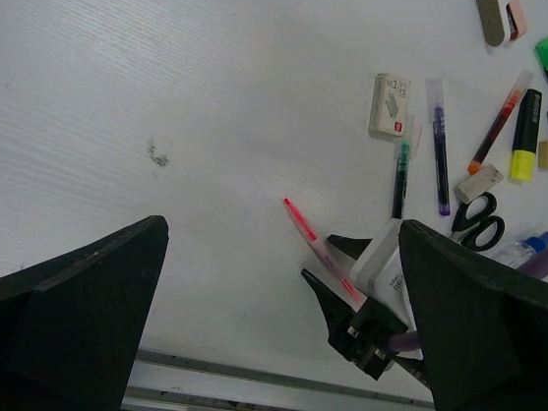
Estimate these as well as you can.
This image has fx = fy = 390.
### For a grab at the centre of this view, which way should the robot correct to get the glue bottle located at (514, 254), right or left?
Right

### In the camera's view, which way, right or left, should the glue bottle located at (514, 254) be pushed to move it away from the gripper?
Right

